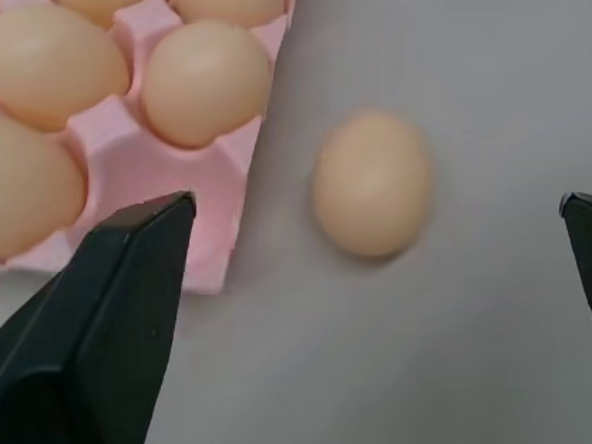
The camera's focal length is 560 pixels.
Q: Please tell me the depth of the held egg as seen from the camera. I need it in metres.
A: No held egg in view, so I can't say.
Q: Which one is more distant from the lens: point 140,252 or the loose egg?
A: the loose egg
